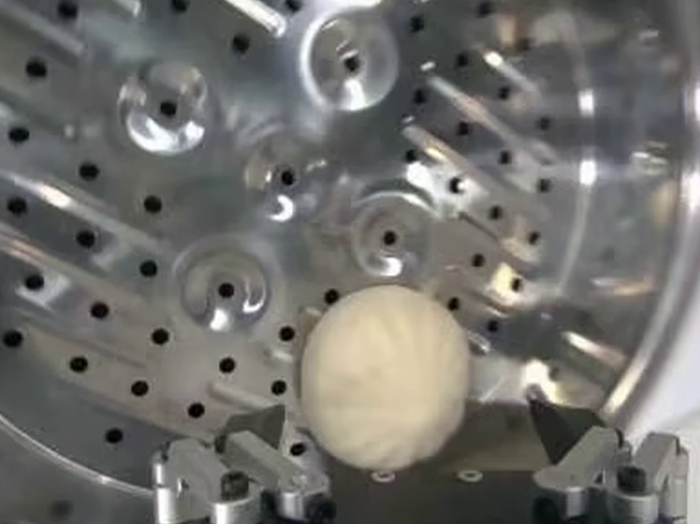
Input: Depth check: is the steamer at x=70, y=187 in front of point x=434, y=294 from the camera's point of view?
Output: Yes
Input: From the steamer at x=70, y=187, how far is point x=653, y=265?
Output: Just about 224 mm.
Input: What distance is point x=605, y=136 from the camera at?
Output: The camera is 259 mm from point x=605, y=136.
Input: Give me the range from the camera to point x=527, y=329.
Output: Looks like 279 mm.
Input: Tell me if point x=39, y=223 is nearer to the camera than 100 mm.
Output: No
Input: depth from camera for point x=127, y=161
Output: It's 227 mm away.
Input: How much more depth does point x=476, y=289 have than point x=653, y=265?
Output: 38 mm.
